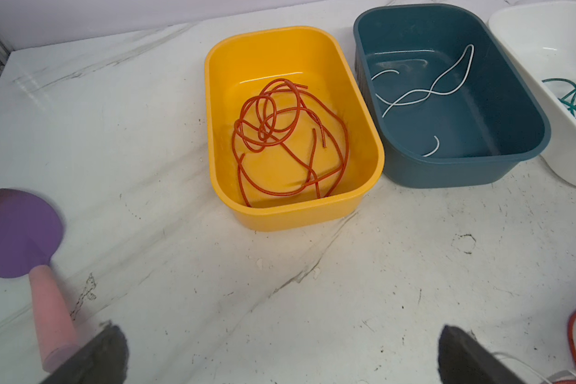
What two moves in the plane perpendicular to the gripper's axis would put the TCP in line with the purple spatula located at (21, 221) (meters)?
The gripper should go 0.276 m to the left and 0.107 m down.
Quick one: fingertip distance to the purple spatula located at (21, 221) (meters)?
Estimated at 0.365 m.
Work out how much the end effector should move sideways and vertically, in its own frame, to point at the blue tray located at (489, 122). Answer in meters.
Aligning the claw with the blue tray located at (489, 122) in the gripper's frame takes 0.248 m to the right and 0.035 m down.
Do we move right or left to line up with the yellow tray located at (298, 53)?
Pretty sure it's right.
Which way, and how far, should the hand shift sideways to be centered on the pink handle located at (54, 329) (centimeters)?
18.3 cm to the left, approximately.
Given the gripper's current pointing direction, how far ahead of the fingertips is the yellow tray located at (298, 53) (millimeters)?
About 380 mm along the axis.
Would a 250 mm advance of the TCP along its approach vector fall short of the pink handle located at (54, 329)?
nope
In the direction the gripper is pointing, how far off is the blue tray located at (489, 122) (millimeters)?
293 mm in the pointing direction.
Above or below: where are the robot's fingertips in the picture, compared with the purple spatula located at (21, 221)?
The robot's fingertips appear below the purple spatula located at (21, 221) in the picture.
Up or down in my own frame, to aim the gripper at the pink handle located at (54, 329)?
In the gripper's frame, pointing straight at the pink handle located at (54, 329) requires the gripper to move down.
